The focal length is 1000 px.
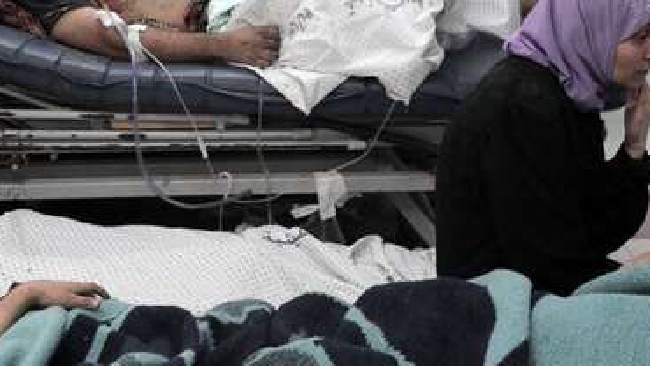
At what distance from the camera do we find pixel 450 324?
4.83 feet

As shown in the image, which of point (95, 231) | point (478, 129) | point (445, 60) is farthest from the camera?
point (445, 60)

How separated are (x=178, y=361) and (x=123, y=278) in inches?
31.9

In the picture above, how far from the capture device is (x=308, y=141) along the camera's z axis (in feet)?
9.32

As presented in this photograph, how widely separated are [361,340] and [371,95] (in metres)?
1.37

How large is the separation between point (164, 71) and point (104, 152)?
301mm

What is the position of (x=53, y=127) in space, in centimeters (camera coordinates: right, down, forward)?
(-77, -16, 280)

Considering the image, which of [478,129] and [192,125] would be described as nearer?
[478,129]

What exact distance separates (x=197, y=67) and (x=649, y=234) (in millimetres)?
1519

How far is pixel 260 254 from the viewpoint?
2.34 m

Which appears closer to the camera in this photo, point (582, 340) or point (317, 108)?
point (582, 340)

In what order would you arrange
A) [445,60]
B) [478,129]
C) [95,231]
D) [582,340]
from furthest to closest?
[445,60] → [95,231] → [478,129] → [582,340]

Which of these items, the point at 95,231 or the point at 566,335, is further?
the point at 95,231

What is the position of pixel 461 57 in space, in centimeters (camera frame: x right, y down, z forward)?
(39, -37, 302)

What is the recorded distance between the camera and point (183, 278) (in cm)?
223

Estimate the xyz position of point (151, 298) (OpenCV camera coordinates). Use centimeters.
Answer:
(-38, 25, 218)

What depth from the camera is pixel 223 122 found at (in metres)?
2.81

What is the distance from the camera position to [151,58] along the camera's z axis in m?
2.82

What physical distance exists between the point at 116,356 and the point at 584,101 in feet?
3.29

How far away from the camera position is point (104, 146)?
2.78 m

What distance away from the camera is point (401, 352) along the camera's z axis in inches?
58.0

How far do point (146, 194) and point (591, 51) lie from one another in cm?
134

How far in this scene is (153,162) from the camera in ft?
9.52
